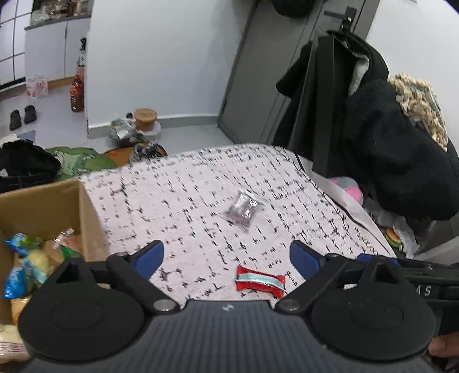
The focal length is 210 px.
toward the dark purple snack at (244, 209), the camera-relative depth direction for the cardboard box at (86, 212): farther
In the photo, the cardboard box at (86, 212) appears, relative to the dark purple snack at (244, 209), more to the left.
